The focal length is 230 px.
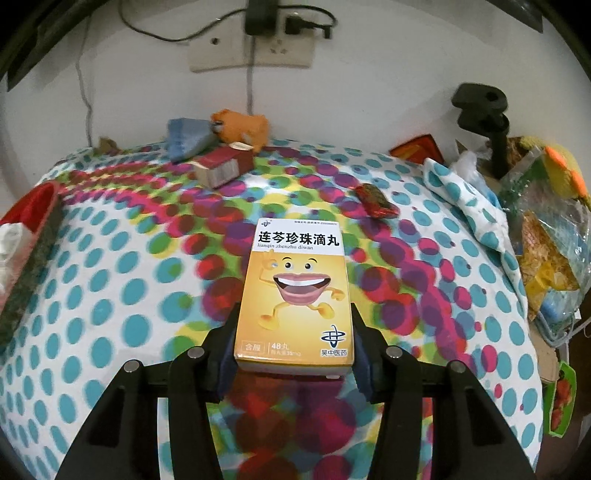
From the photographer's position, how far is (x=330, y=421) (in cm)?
9.7

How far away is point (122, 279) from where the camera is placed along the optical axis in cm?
14.5

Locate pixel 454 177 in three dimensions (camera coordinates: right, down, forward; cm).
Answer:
(18.6, -8.5, 20.9)

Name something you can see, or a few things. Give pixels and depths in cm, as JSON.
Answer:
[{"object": "orange plush toy", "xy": [242, 127], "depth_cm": 25.0}, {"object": "dark red wrapped snack", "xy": [377, 201], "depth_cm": 19.1}, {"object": "red carton", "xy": [224, 168], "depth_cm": 21.3}]

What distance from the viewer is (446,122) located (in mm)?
246

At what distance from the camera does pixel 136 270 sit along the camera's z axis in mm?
152

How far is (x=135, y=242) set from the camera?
171mm

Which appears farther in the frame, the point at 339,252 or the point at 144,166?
the point at 144,166

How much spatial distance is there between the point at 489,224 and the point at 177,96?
44.9cm

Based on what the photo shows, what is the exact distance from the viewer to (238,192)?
220 millimetres

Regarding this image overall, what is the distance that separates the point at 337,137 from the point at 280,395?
32.0cm

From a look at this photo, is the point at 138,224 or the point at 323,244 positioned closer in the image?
the point at 323,244

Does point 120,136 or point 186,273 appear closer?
point 186,273

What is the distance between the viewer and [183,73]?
0.743 ft

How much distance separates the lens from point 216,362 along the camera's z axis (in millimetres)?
73

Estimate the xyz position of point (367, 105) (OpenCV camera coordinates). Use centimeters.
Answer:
(10.0, -20.0, 25.7)

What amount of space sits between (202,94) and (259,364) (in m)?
0.35

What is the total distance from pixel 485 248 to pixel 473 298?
0.281 feet
